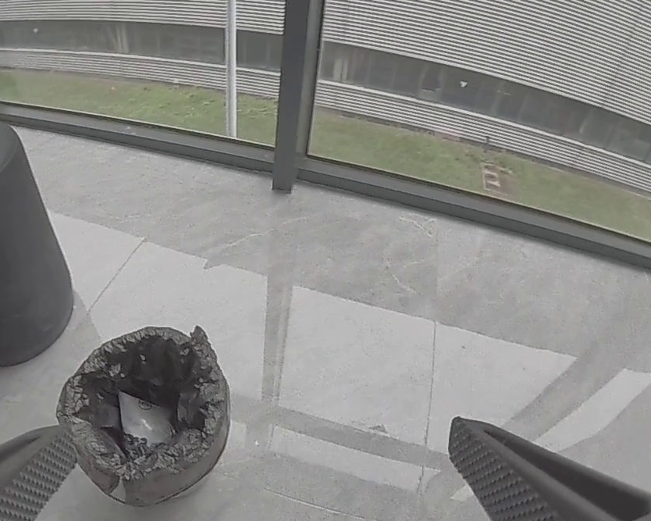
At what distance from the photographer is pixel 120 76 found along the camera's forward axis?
123.0cm

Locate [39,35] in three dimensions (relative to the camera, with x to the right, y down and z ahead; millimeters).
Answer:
(-1065, -851, 1131)

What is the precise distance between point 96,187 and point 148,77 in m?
0.432

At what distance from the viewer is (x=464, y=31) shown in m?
0.958

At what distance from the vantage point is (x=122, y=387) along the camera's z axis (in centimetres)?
59.9

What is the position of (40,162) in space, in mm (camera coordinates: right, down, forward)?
(-1045, -351, 1220)

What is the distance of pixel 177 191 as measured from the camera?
1.210 meters

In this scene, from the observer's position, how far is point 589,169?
1171 millimetres

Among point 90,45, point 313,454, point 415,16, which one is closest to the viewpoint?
point 313,454

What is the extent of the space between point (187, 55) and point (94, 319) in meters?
0.873

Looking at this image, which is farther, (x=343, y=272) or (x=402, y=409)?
(x=343, y=272)

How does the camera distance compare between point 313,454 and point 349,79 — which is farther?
point 349,79

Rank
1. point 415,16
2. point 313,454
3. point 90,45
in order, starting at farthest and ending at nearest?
point 90,45, point 415,16, point 313,454

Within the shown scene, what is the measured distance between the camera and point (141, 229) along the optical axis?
107.1cm

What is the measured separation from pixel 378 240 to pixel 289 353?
0.460m

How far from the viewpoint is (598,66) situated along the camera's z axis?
37.16 inches

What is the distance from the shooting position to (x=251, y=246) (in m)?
1.090

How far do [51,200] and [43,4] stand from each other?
749 mm

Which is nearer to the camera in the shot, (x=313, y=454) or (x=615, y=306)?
(x=313, y=454)

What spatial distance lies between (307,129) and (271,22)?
347 mm

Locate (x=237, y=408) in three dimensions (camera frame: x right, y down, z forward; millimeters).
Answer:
(-168, 297, 770)

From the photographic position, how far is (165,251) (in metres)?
1.024

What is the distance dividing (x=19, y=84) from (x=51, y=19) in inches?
16.01
